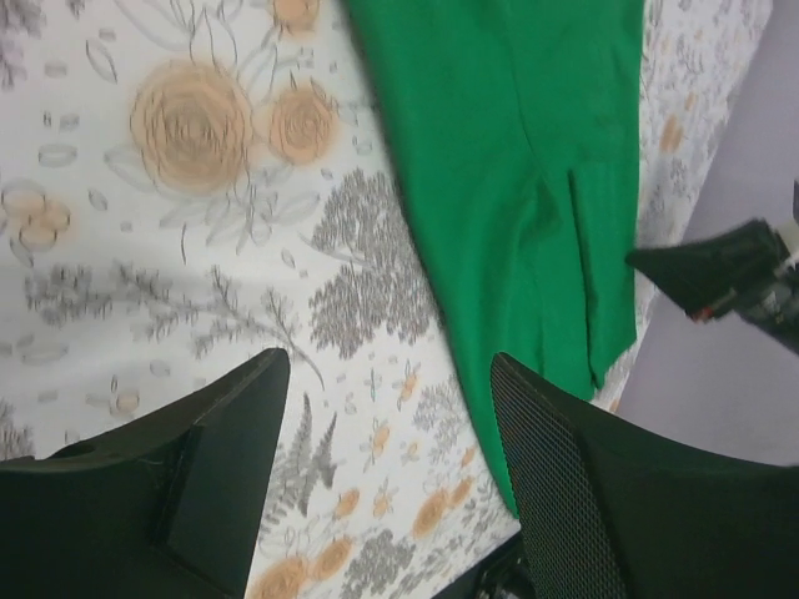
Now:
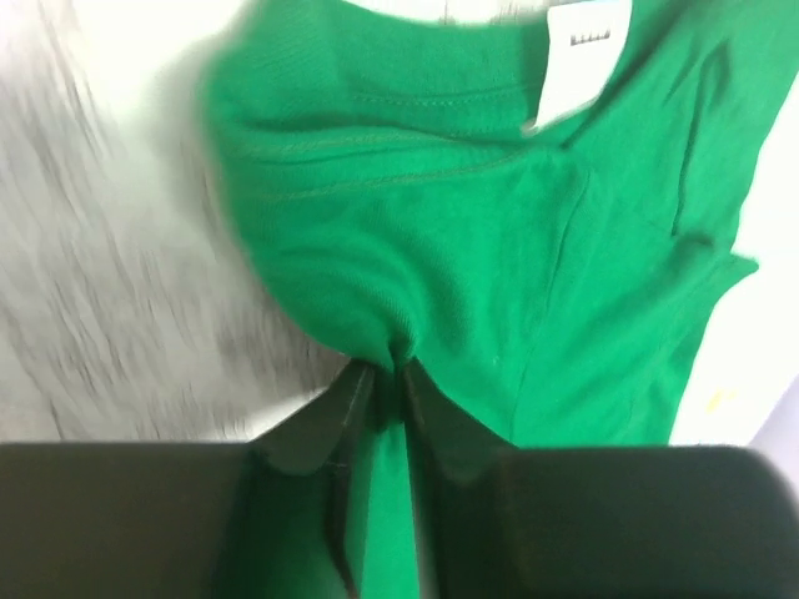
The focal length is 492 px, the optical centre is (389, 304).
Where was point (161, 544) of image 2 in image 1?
on the gripper
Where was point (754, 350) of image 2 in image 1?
[692, 80]
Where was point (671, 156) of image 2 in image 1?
out of view
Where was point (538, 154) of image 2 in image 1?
out of view
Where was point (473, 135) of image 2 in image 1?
out of view
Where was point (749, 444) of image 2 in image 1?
[685, 228]
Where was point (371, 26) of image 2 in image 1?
out of view
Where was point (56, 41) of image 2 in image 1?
out of view
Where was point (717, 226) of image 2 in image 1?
out of view
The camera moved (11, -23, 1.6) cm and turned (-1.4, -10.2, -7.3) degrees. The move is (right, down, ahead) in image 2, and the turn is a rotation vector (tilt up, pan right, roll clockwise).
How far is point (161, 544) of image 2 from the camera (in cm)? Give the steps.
Same point in image 1: it moves with the camera, so can't triangulate
Depth by eye ≈ 3.0 cm
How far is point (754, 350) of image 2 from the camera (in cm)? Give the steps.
Same point in image 1: (692, 80)
Lens distortion: small
With the camera's turn undone = (692, 80) rotated by (1.4, 10.2, 7.3) degrees = (867, 84)
Disparity in y = 84 - 350 = -266 px
Pixels from centre = 84 - 304 = -220 px
Depth = (focal length × move down - pixels from centre × move ahead) / disparity = (492 × (-23) - (-220) × 1.6) / (-266) = (-11316 - (-352)) / (-266) = -10964 / (-266) = 41.2 cm
